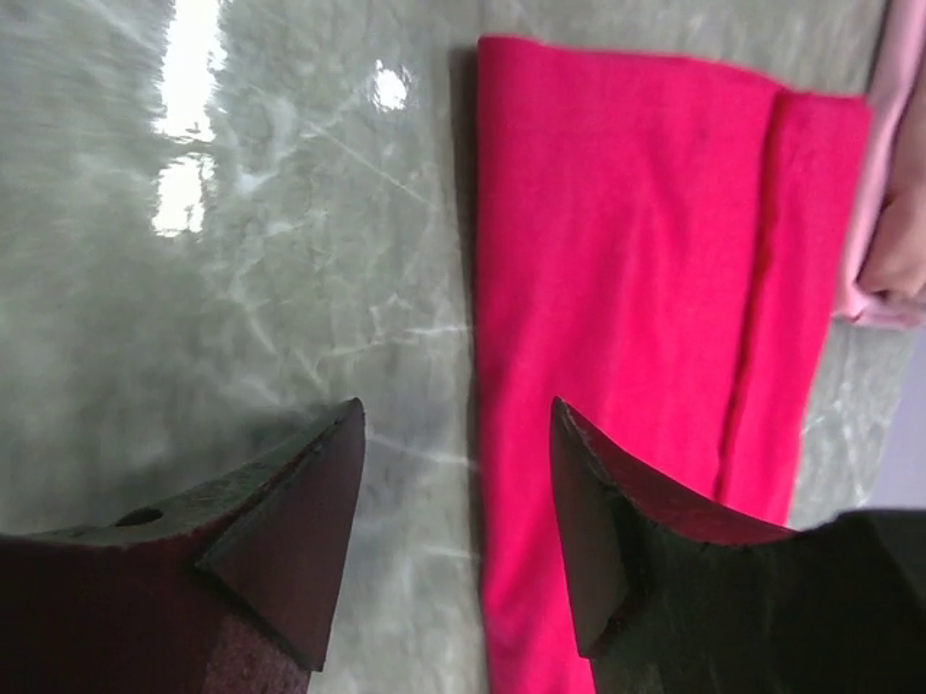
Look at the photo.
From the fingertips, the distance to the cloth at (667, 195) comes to 129 mm.
